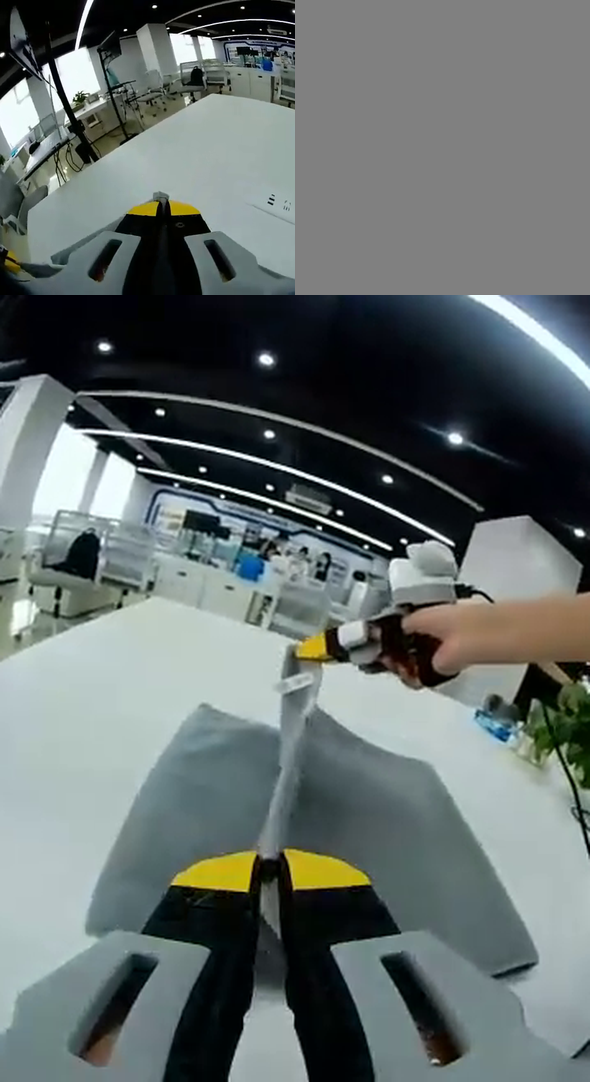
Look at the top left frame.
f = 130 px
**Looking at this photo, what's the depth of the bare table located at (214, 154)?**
The bare table located at (214, 154) sits about 310 millimetres away.

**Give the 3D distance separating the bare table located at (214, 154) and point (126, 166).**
About 254 millimetres apart.

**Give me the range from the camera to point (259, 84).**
Looks like 1337 millimetres.

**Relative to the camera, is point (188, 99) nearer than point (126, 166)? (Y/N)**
N

